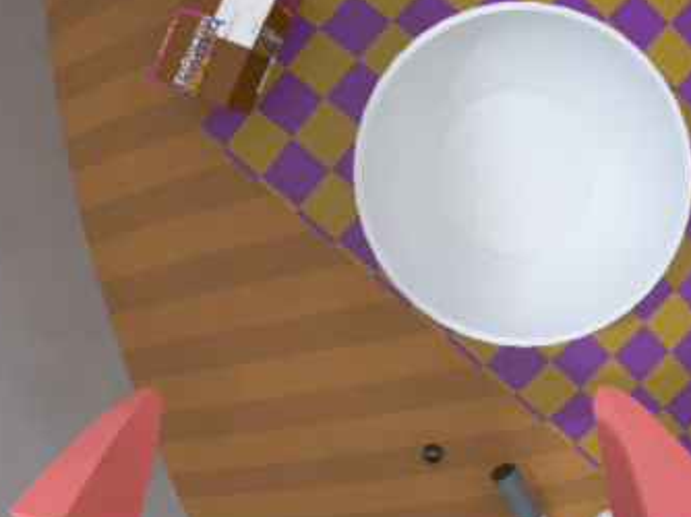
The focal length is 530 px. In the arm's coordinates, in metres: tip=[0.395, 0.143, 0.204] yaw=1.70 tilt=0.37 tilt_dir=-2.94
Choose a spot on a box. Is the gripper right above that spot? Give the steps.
Box: at (228, 29)
Where the gripper would land: (396, 280)
Offset right in the picture ≈ -0.060 m
Offset up in the picture ≈ 0.109 m
Picture right, in the arm's axes = (cos(yaw), sin(yaw)) = (cos(1.70), sin(1.70)) = (-0.129, 0.992)
Picture up, in the arm's axes = (-sin(yaw), cos(yaw)) = (-0.992, -0.129)
Move = offset right × picture right + offset up × picture up = -0.060 × (-0.129, 0.992) + 0.109 × (-0.992, -0.129) = (-0.100, -0.074) m
New position = tip + move = (0.395, 0.143) + (-0.100, -0.074) = (0.295, 0.069) m
Distance to move = √((-0.100)² + (-0.074)²) = 0.124 m
Lined up (within 0.02 m)? 0.124 ≥ 0.02, so no
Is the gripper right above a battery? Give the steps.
Battery: at (520, 503)
Where the gripper would land: (396, 280)
Offset right in the picture ≈ 0.061 m
Offset up in the picture ≈ -0.114 m
Picture right, in the arm's axes = (cos(yaw), sin(yaw)) = (cos(1.70), sin(1.70)) = (-0.129, 0.992)
Picture up, in the arm's axes = (-sin(yaw), cos(yaw)) = (-0.992, -0.129)
Move = offset right × picture right + offset up × picture up = 0.061 × (-0.129, 0.992) + (-0.114) × (-0.992, -0.129) = (0.105, 0.075) m
New position = tip + move = (0.395, 0.143) + (0.105, 0.075) = (0.500, 0.218) m
Distance to move = √(0.105² + 0.075²) = 0.129 m
Lined up (within 0.02 m)? 0.129 ≥ 0.02, so no
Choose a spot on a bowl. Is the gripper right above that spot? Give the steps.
Bowl: at (524, 174)
Where the gripper would land: (396, 280)
Offset right in the picture ≈ 0.056 m
Offset up in the picture ≈ 0.047 m
Picture right, in the arm's axes = (cos(yaw), sin(yaw)) = (cos(1.70), sin(1.70)) = (-0.129, 0.992)
Picture up, in the arm's axes = (-sin(yaw), cos(yaw)) = (-0.992, -0.129)
Move = offset right × picture right + offset up × picture up = 0.056 × (-0.129, 0.992) + 0.047 × (-0.992, -0.129) = (-0.054, 0.049) m
New position = tip + move = (0.395, 0.143) + (-0.054, 0.049) = (0.341, 0.192) m
Distance to move = √((-0.054)² + 0.049²) = 0.073 m
Lined up (within 0.02 m)? 0.073 ≥ 0.02, so no
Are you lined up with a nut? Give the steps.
Nut: at (433, 460)
Where the gripper would land: (396, 280)
Offset right in the picture ≈ 0.017 m
Offset up in the picture ≈ -0.093 m
Picture right, in the arm's axes = (cos(yaw), sin(yaw)) = (cos(1.70), sin(1.70)) = (-0.129, 0.992)
Picture up, in the arm's axes = (-sin(yaw), cos(yaw)) = (-0.992, -0.129)
Move = offset right × picture right + offset up × picture up = 0.017 × (-0.129, 0.992) + (-0.093) × (-0.992, -0.129) = (0.090, 0.029) m
New position = tip + move = (0.395, 0.143) + (0.090, 0.029) = (0.485, 0.172) m
Distance to move = √(0.090² + 0.029²) = 0.095 m
Lined up (within 0.02 m)? 0.095 ≥ 0.02, so no
